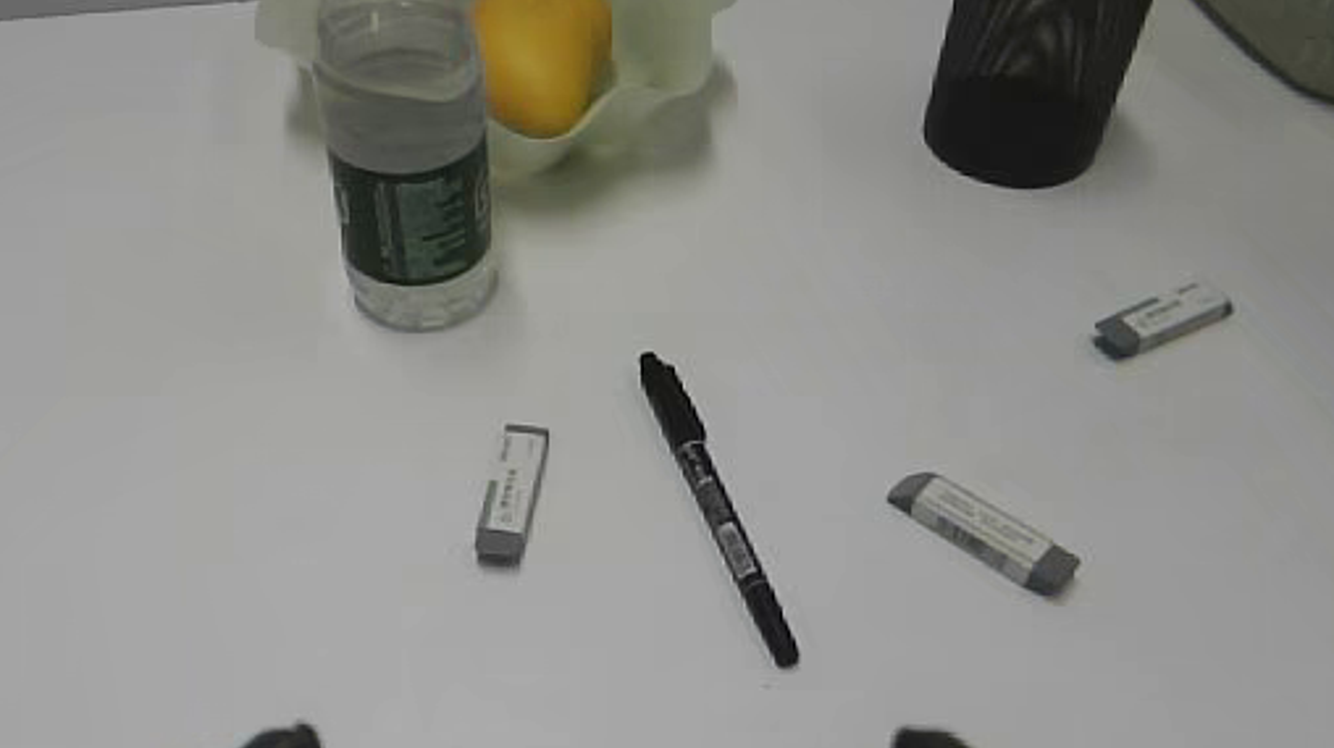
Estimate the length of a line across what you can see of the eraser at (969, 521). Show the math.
True size ≈ 6.2 cm
Opposite edges: (904, 480), (1067, 582)
Size in pixels = √((1067 - 904)² + (582 - 480)²) = 192 px
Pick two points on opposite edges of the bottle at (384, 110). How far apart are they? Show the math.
True size ≈ 5.5 cm
Opposite edges: (324, 118), (480, 98)
Size in pixels = √((480 - 324)² + (118 - 98)²) = 157 px
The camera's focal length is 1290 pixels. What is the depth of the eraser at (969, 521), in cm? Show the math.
Depth = focal length × true size / size in pixels = 1290 × 6.2 / 192 = 41.7 cm
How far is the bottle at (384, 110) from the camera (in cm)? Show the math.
Depth = focal length × true size / size in pixels = 1290 × 5.5 / 157 = 45.2 cm
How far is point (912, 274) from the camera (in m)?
0.536
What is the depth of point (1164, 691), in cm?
40.4
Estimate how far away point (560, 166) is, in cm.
58.4
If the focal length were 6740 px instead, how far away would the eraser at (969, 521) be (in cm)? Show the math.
Depth = focal length × true size / size in pixels = 6740 × 6.2 / 192 = 217.6 cm
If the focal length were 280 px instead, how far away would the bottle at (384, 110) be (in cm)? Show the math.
Depth = focal length × true size / size in pixels = 280 × 5.5 / 157 = 9.8 cm
